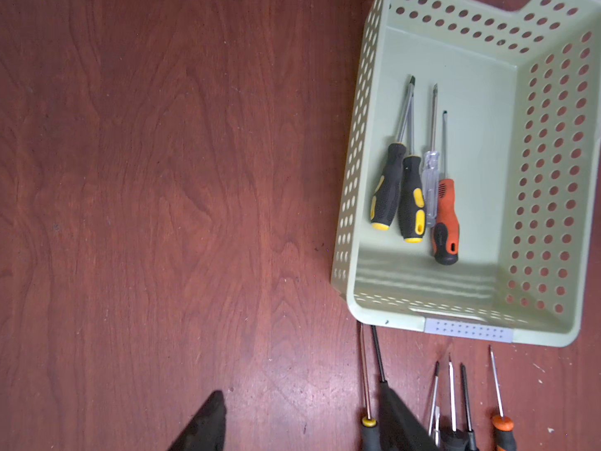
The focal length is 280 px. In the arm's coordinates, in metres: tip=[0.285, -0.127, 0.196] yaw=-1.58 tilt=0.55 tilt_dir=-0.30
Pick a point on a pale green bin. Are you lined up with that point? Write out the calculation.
Pale green bin: pixel (467, 332)
Spot straight below the gripper: (275, 302)
Offset right in the image ≈ 0.148 m
Offset up in the image ≈ -0.015 m
Image right, in the arm's axes = (cos(yaw), sin(yaw)) = (cos(-1.58), sin(-1.58)) = (-0.009, -1.000)
Image up, in the arm's axes = (-sin(yaw), cos(yaw)) = (1.000, -0.009)
Move = offset right × image right + offset up × image up = 0.148 × (-0.009, -1.000) + (-0.015) × (1.000, -0.009) = (-0.016, -0.148) m
New position = tip + move = (0.285, -0.127) + (-0.016, -0.148) = (0.269, -0.275) m
Length of the move = √((-0.016)² + (-0.148)²) = 0.149 m
Lined up (within 0.02 m)? 0.149 ≥ 0.02, so no
